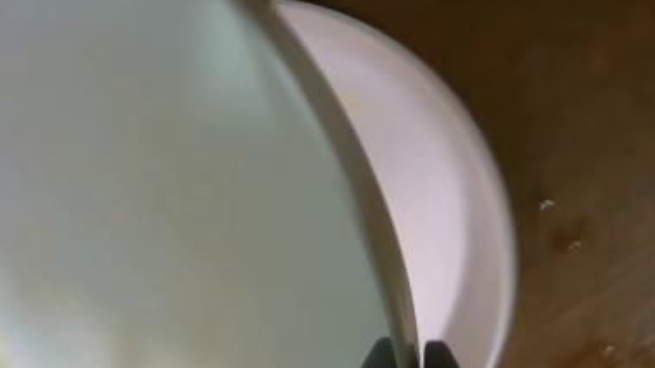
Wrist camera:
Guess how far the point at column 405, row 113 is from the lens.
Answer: 8.3 in.
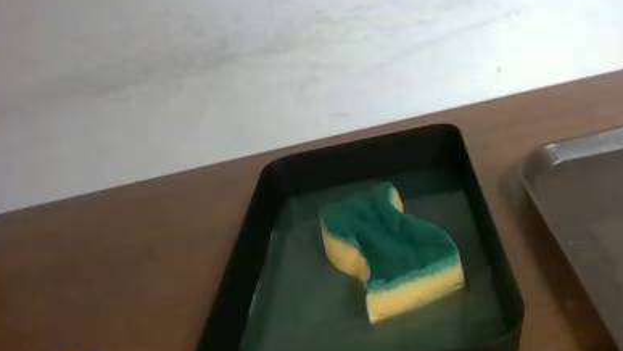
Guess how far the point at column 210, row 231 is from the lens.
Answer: 20.3 in.
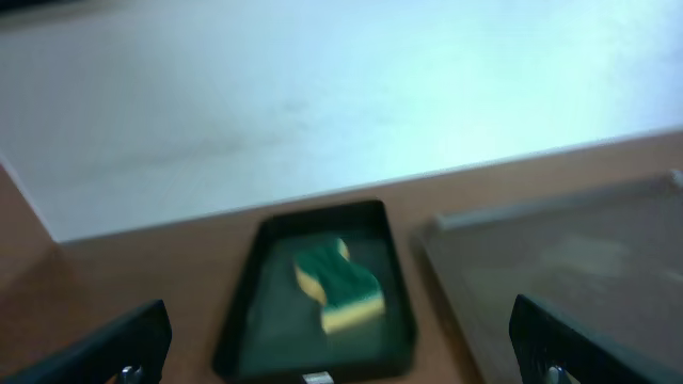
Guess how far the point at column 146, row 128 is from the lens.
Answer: 23.0 in.
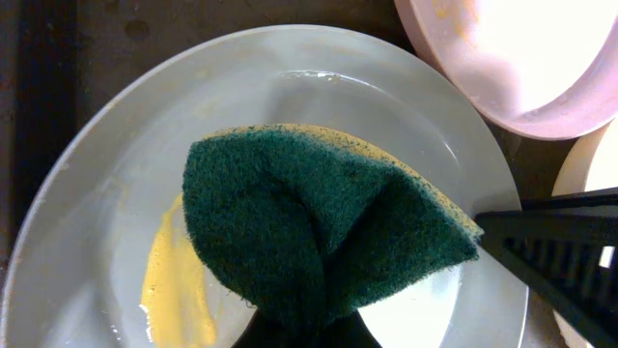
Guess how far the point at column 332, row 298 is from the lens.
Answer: 2.5 in.
